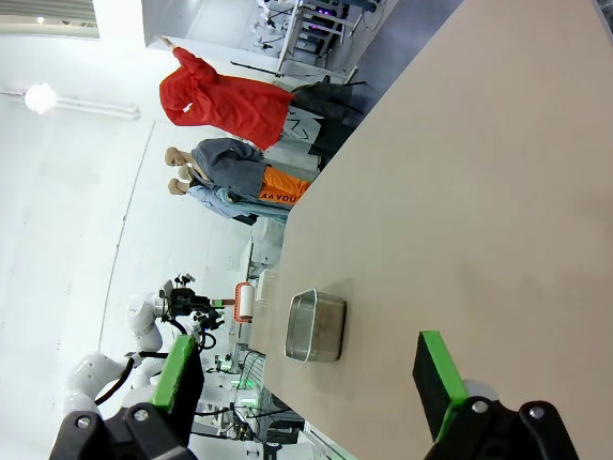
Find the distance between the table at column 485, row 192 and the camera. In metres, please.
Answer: around 0.342 m
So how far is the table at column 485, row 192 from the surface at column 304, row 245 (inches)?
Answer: around 28.0 in
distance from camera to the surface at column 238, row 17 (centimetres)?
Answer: around 399.5 cm
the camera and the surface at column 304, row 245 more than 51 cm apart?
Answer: yes
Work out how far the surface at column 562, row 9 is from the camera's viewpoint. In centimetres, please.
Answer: around 25.2 cm
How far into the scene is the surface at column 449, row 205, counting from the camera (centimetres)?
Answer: around 40.0 cm
